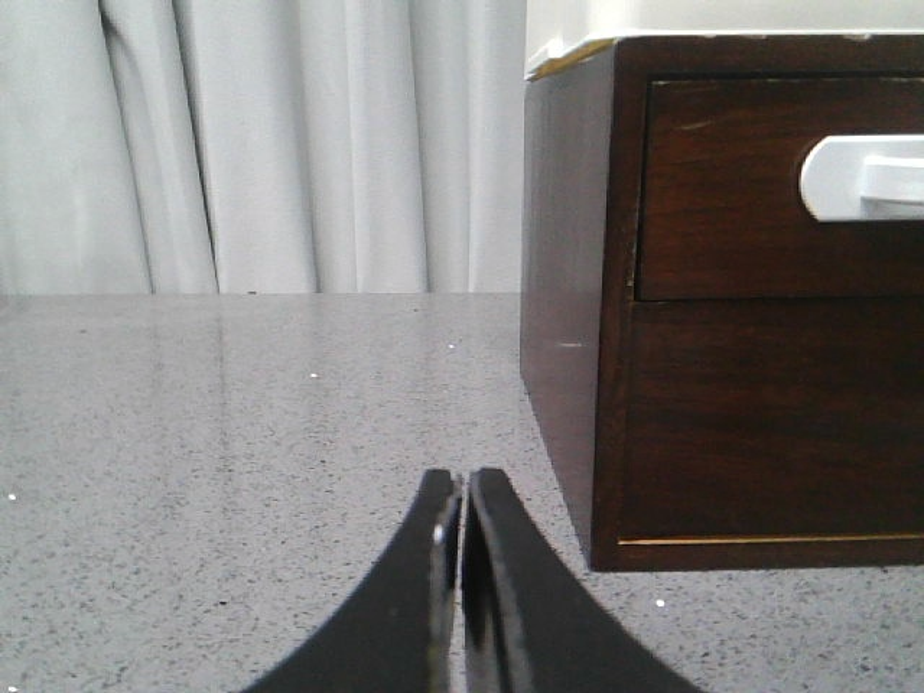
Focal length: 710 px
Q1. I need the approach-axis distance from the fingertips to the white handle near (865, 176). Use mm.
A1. ~157 mm

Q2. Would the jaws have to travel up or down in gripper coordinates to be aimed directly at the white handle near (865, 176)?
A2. up

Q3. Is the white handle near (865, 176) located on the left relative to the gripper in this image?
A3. nope

